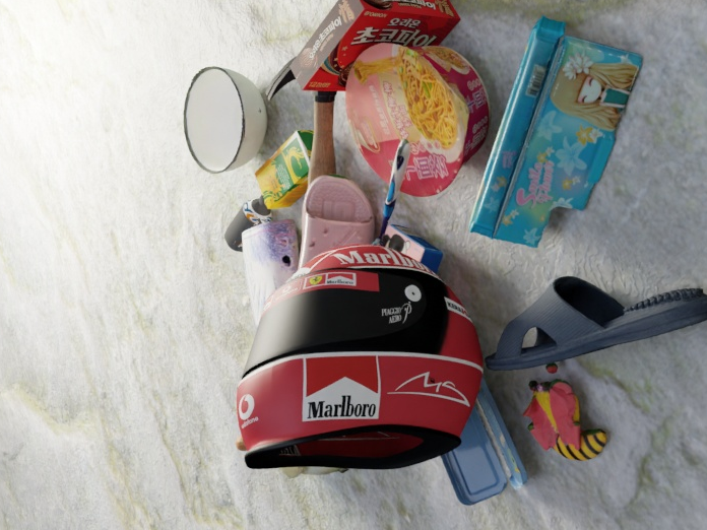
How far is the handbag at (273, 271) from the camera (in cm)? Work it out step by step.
Edge pixels: (247, 229), (258, 323)
Real size ~ 13.1 cm
Size in the image = sqrt((258 - 247)**2 + (323 - 229)**2) = 95 px
Focal length ~ 930 px
Depth = focal length * real size / size in the image = 930 * 13.1 / 95 = 128.2 cm
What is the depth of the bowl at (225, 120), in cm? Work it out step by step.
Edge pixels: (219, 67), (219, 173)
Real size ~ 15.4 cm
Size in the image = 173 - 67 = 106 px
Depth = focal length * real size / size in the image = 930 * 15.4 / 106 = 135.1 cm
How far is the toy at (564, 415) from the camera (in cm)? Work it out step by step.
Edge pixels: (529, 381), (590, 459)
Real size ~ 10.5 cm
Size in the image = sqrt((590 - 529)**2 + (459 - 381)**2) = 99 px
Depth = focal length * real size / size in the image = 930 * 10.5 / 99 = 98.6 cm
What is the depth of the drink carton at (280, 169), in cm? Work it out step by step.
Edge pixels: (313, 134), (260, 189)
Real size ~ 10.5 cm
Size in the image = sqrt((313 - 260)**2 + (189 - 134)**2) = 76 px
Depth = focal length * real size / size in the image = 930 * 10.5 / 76 = 128.5 cm
